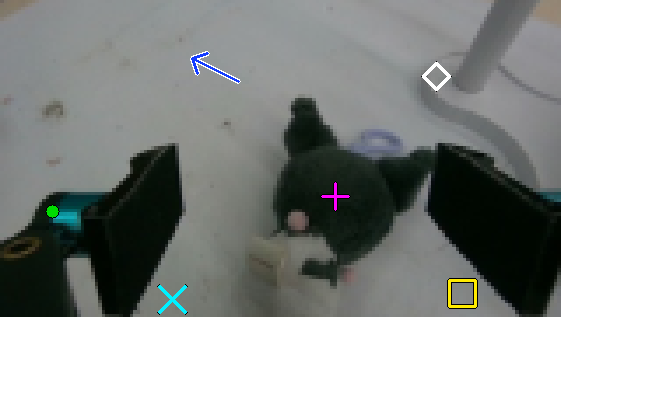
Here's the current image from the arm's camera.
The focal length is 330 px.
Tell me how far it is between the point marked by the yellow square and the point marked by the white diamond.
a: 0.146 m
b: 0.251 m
a
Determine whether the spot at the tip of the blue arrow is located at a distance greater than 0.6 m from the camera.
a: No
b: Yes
a
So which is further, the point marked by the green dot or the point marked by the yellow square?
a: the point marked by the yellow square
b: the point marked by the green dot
a
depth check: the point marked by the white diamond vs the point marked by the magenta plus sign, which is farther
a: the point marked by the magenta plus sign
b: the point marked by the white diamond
b
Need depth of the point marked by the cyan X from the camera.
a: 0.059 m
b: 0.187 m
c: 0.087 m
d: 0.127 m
b
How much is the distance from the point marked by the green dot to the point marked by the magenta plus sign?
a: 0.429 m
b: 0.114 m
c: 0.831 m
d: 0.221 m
b
